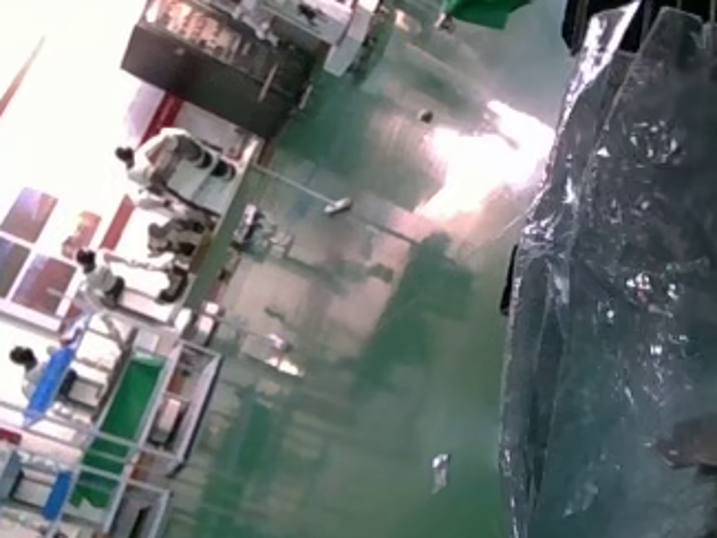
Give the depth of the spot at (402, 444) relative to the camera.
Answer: The distance from the camera to the spot at (402, 444) is 307.2 centimetres.
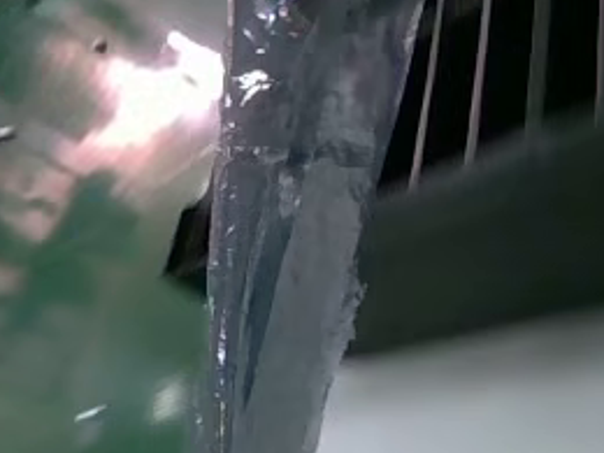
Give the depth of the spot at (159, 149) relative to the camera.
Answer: The distance from the camera to the spot at (159, 149) is 321.3 centimetres.
